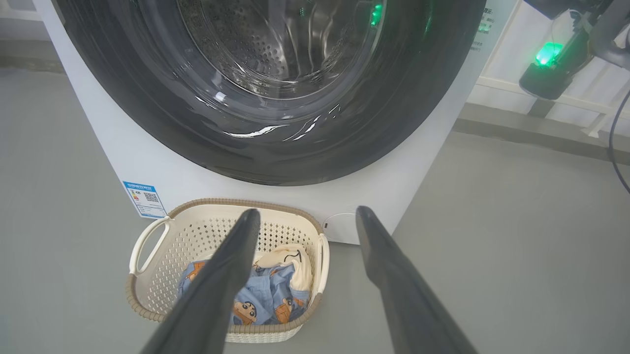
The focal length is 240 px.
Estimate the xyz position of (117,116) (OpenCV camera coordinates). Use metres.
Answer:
(-0.302, -0.086, 0.368)

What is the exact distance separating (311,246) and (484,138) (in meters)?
1.092

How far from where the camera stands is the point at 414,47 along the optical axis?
0.261 meters

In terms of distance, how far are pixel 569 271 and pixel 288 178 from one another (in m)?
0.758

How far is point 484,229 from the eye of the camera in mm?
666

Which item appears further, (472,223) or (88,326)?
(472,223)

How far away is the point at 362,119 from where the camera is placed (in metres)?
0.321

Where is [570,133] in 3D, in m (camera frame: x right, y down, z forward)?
(1.249, -0.192, 1.133)

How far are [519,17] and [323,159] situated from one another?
1.117 metres

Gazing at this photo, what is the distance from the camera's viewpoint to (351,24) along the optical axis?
29.8 cm

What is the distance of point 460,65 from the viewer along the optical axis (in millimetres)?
251

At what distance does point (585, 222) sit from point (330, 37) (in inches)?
39.82

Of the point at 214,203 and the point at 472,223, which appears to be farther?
the point at 472,223

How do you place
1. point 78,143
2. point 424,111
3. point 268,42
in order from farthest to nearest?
point 78,143, point 268,42, point 424,111

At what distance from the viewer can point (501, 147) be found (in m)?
1.082

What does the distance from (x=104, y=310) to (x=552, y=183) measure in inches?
54.18

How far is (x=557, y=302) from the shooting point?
51.7 centimetres

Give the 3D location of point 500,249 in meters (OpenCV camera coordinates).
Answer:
(0.478, 0.198, 0.617)

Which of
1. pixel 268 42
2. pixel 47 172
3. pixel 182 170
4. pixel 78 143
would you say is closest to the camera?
pixel 268 42

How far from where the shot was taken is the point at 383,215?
1.579 ft

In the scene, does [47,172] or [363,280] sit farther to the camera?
[47,172]

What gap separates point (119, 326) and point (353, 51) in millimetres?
557

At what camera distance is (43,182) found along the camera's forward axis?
58.7 centimetres
